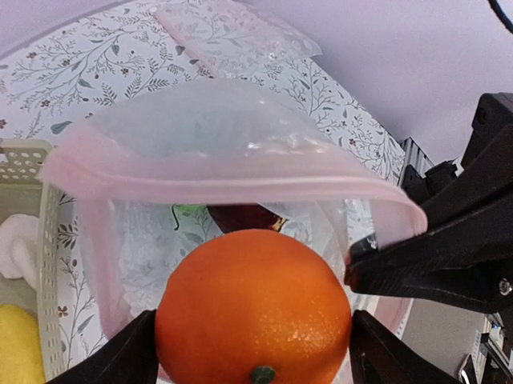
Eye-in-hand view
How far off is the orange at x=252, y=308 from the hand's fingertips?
About 3.2 cm straight-line.
